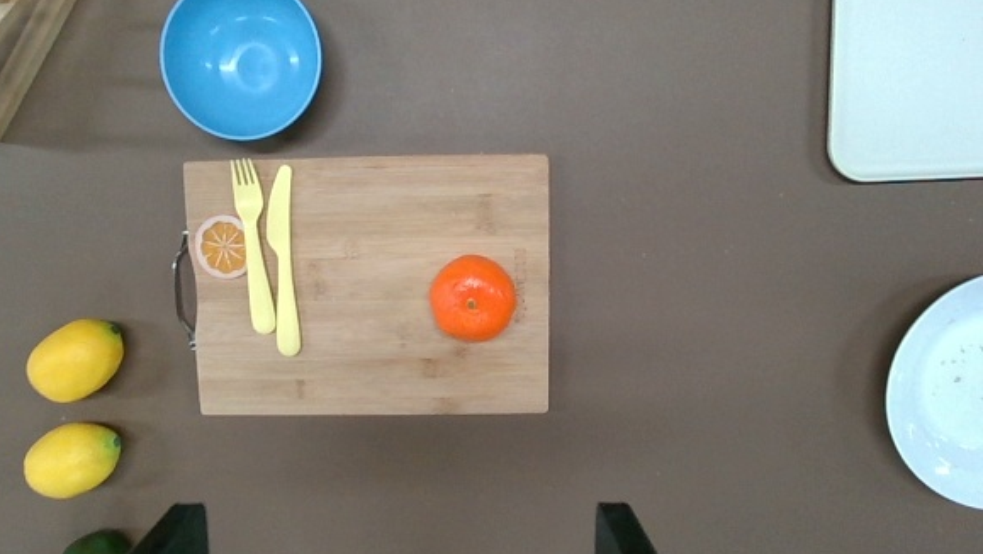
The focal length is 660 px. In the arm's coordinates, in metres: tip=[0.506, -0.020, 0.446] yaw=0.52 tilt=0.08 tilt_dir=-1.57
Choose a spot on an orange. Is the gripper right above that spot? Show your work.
Orange: at (471, 294)
Going straight down, the gripper lands at: (452, 268)
Gap right in the picture ≈ 0.016 m
Gap up in the picture ≈ -0.021 m
Picture right, in the arm's axes = (cos(yaw), sin(yaw)) = (cos(0.52), sin(0.52)) = (0.868, 0.497)
Picture up, in the arm's axes = (-sin(yaw), cos(yaw)) = (-0.497, 0.868)
Move = gap right * picture right + gap up * picture up = 0.016 * (0.868, 0.497) + (-0.021) * (-0.497, 0.868) = (0.024, -0.010) m
Target = tip + move = (0.506, -0.020) + (0.024, -0.010) = (0.530, -0.030) m
Distance to move = sqrt(0.024^2 + (-0.010)^2) = 0.026 m
Lined up (within 0.02 m)? 0.026 >= 0.02, so no
